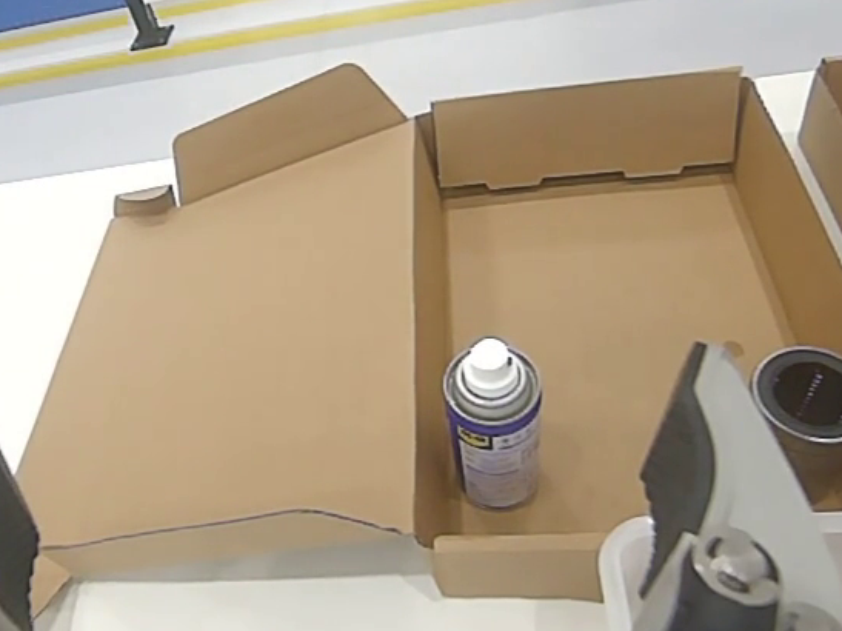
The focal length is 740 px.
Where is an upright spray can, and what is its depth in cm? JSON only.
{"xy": [497, 433], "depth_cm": 32.9}
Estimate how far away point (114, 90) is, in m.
2.33
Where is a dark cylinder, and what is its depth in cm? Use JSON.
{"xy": [816, 402], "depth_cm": 33.0}
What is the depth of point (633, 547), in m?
0.28
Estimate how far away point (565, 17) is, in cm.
207.4
